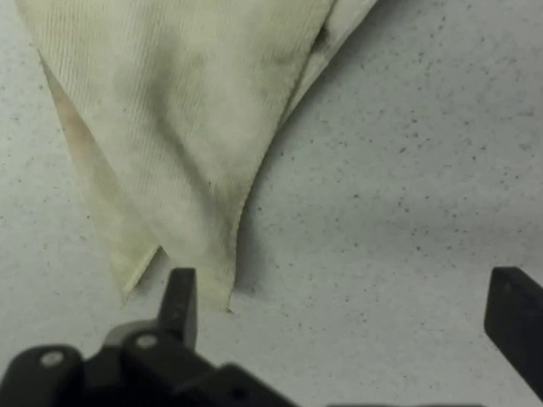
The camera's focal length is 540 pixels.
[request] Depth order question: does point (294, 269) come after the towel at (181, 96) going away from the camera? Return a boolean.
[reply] True
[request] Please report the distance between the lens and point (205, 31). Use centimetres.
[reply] 25.8 centimetres
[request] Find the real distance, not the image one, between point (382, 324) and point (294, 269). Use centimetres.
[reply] 7.1 centimetres
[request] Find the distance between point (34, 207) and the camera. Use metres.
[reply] 0.332 metres
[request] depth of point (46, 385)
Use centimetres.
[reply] 9.7 centimetres
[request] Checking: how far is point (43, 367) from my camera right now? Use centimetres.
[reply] 10.1 centimetres
